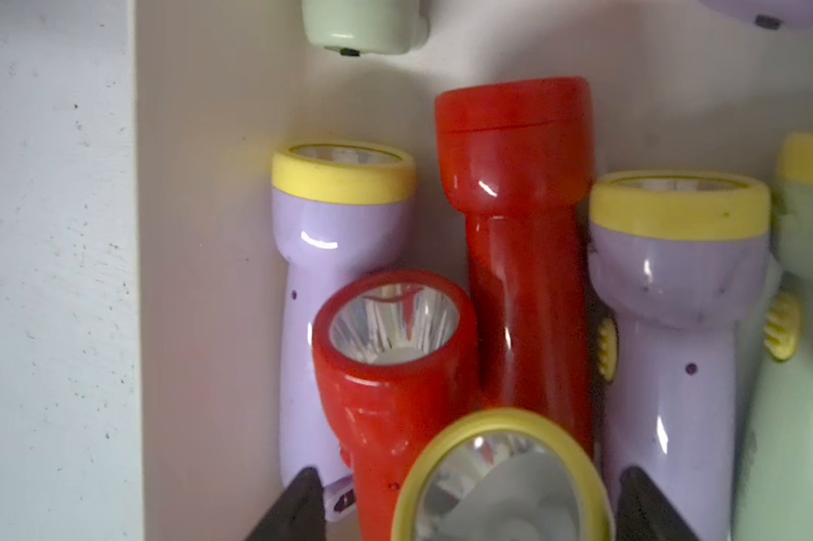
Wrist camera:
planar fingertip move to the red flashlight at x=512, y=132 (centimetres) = right 1.0, up 4.5
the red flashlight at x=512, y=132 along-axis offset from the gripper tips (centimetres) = 6.4
